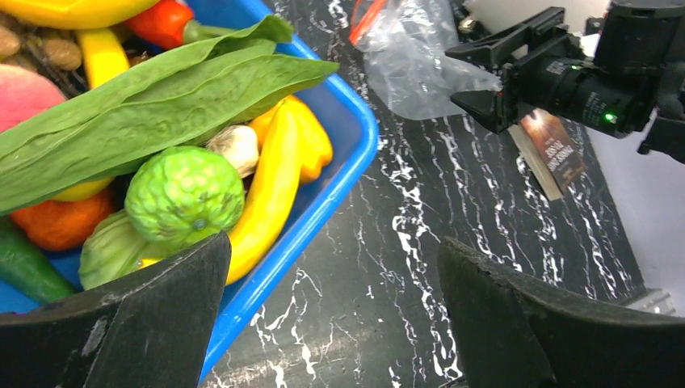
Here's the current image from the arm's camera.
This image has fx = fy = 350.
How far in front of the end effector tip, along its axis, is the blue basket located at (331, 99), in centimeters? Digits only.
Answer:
19.4
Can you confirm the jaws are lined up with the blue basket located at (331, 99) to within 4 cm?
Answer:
No
